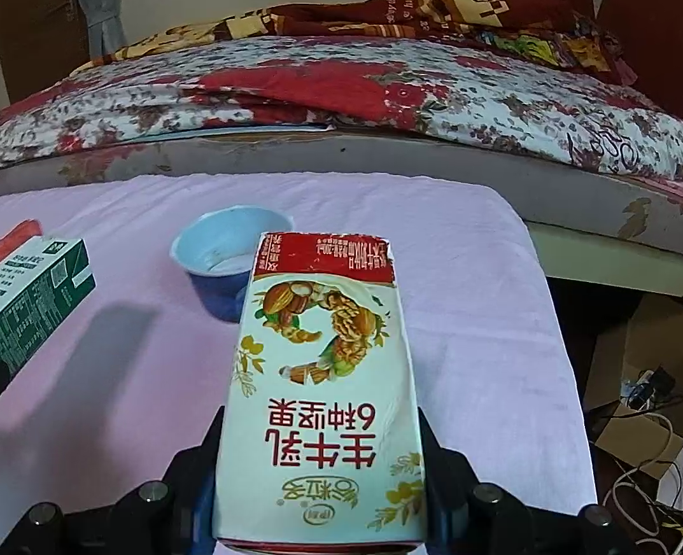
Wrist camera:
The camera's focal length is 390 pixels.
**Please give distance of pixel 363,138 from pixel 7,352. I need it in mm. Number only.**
425

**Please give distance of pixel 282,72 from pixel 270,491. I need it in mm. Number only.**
533

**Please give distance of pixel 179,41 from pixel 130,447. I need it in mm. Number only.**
1310

